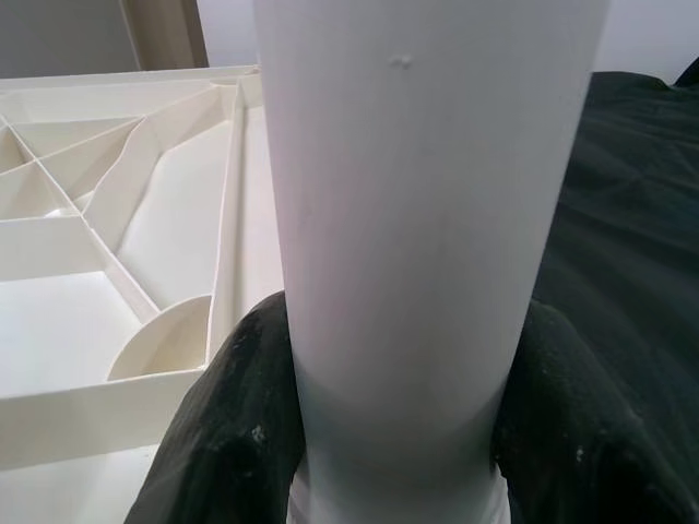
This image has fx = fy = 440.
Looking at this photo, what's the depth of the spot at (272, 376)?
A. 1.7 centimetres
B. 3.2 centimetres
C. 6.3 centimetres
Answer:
C. 6.3 centimetres
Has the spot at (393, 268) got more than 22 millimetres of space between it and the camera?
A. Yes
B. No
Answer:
A. Yes
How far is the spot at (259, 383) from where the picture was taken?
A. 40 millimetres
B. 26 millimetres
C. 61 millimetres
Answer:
C. 61 millimetres
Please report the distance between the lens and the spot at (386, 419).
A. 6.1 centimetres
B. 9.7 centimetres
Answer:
A. 6.1 centimetres
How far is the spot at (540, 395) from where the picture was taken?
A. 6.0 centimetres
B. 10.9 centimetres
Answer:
A. 6.0 centimetres
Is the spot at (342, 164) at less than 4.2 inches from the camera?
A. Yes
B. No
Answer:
A. Yes
